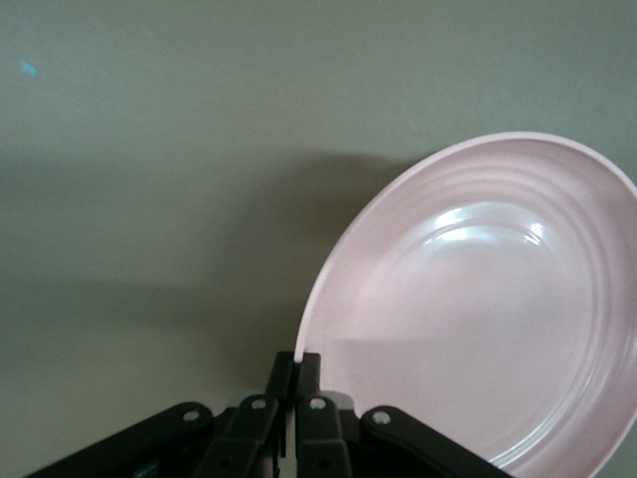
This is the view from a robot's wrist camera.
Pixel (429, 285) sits 0.185 m from the camera.
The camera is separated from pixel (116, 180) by 0.246 m.
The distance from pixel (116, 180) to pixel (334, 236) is 0.147 m.
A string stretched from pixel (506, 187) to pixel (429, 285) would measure 0.056 m.
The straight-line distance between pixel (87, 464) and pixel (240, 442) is 0.036 m.
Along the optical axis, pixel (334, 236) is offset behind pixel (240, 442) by 0.179 m.
